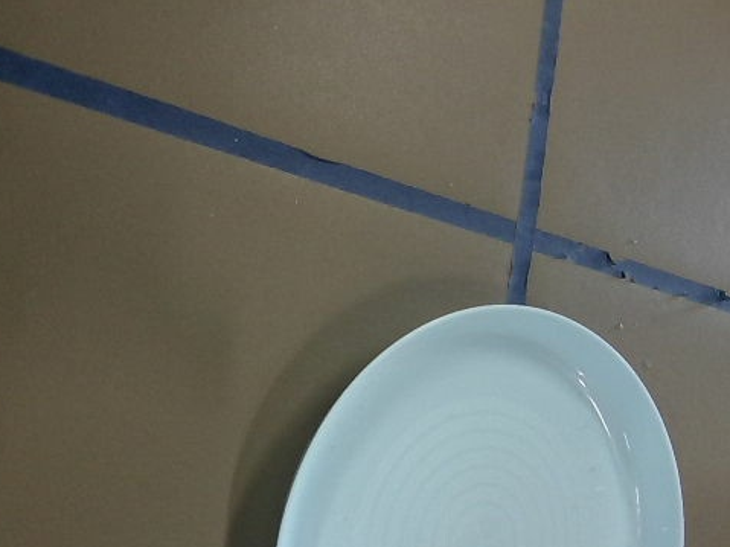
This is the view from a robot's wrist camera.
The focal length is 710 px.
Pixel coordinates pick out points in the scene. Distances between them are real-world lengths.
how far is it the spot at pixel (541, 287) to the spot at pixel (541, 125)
70 mm

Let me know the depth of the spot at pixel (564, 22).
319 mm

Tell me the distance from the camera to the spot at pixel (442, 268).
278 mm

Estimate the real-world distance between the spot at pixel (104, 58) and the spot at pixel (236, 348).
101 mm

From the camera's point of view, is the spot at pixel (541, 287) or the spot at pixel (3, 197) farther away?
The spot at pixel (541, 287)

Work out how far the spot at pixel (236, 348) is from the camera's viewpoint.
238 mm

